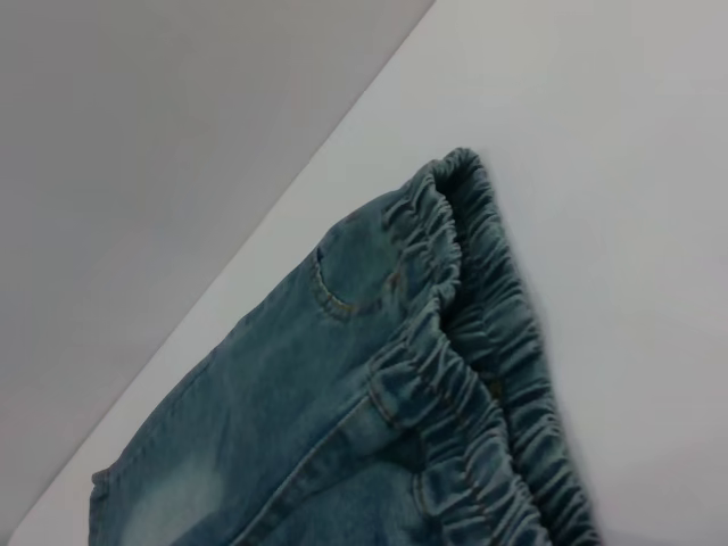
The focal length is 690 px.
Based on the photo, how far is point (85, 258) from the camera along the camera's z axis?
568mm

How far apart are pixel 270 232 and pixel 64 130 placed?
159 millimetres

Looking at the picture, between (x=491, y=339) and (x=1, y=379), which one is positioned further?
(x=1, y=379)

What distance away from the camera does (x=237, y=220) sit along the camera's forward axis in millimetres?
560

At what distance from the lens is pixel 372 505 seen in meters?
0.273

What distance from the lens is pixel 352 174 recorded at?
449mm

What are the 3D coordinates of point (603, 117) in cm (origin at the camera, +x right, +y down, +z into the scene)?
(9.2, -6.2, 27.6)

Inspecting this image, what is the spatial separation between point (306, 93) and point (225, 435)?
0.239 metres

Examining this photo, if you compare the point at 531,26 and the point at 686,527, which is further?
the point at 531,26

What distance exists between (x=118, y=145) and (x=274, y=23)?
145 mm

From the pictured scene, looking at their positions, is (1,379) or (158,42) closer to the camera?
(158,42)

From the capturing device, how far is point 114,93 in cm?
46.2

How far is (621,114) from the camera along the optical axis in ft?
0.883

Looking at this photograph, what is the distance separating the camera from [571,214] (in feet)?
0.895

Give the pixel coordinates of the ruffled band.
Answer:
(478, 374)

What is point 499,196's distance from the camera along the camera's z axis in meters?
0.314

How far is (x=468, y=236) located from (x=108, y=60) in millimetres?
276

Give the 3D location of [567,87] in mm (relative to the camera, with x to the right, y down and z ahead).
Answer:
(85, -81, 302)
